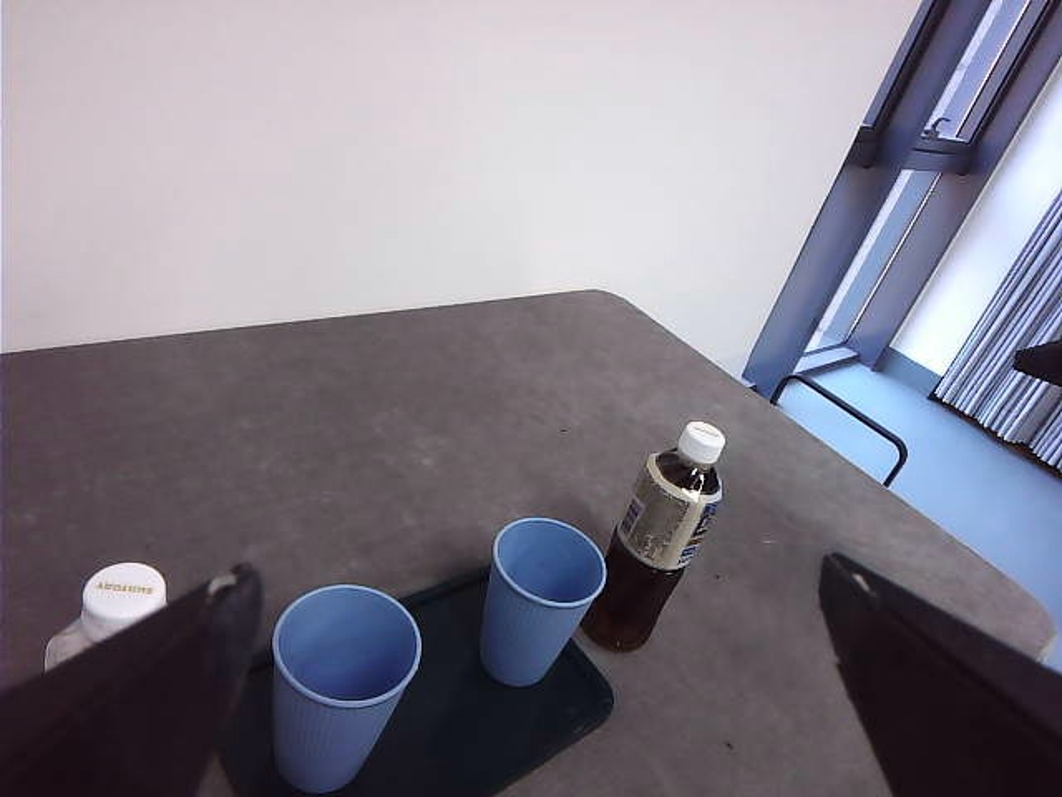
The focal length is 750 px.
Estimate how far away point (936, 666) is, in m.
0.09
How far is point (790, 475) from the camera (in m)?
0.96
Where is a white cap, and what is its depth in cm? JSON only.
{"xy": [125, 595], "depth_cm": 30.5}
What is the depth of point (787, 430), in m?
1.06
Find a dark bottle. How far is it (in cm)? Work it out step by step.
Location: (662, 535)
Edges: (620, 520), (696, 553)
Size in the image = sqrt((696 - 620)^2 + (553 - 520)^2) = 83 px
True size ≈ 6.4 cm
Distance = focal length * true size / size in the image = 750 * 6.4 / 83 = 57.8 cm
